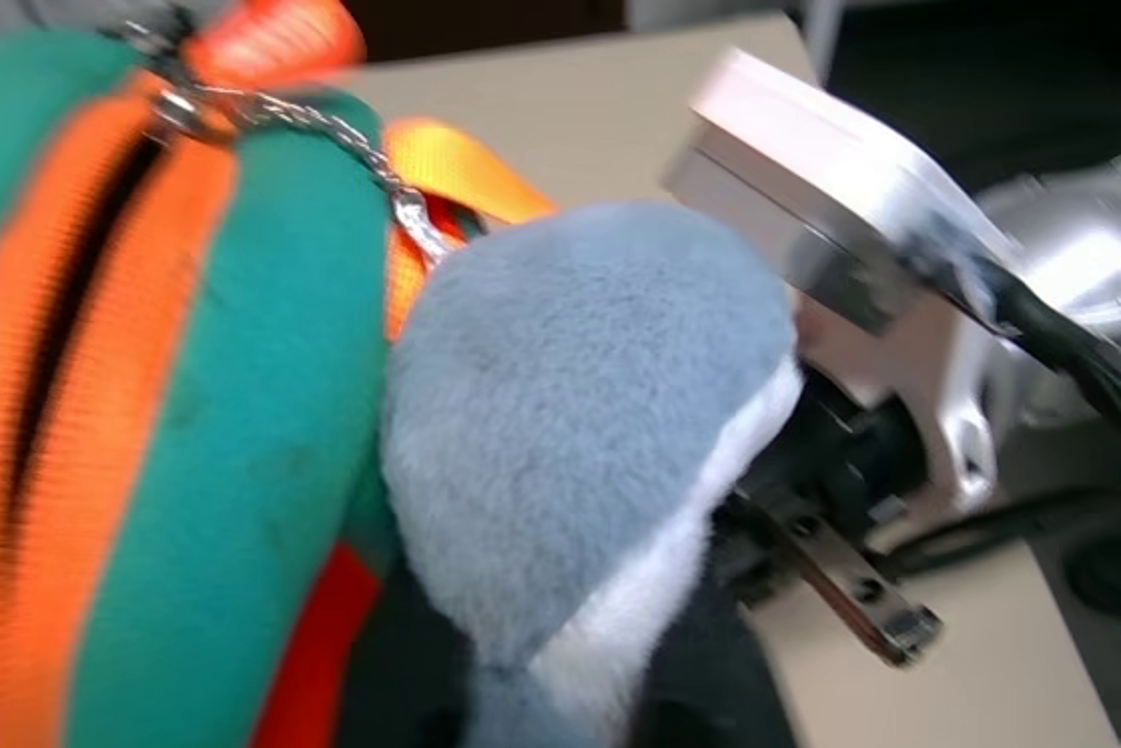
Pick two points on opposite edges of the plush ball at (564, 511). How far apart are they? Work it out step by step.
Real size: about 4.6 cm
Edges: (383, 429), (701, 573)
Size in the image = sqrt((701 - 383)^2 + (573 - 429)^2) = 349 px
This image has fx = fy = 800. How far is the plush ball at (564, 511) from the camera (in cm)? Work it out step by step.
Depth = focal length * real size / size in the image = 800 * 4.6 / 349 = 10.5 cm
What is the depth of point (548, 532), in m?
0.095
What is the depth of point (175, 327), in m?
0.110
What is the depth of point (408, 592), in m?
0.099
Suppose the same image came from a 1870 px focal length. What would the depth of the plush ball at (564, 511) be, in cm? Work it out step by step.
Depth = focal length * real size / size in the image = 1870 * 4.6 / 349 = 24.6 cm
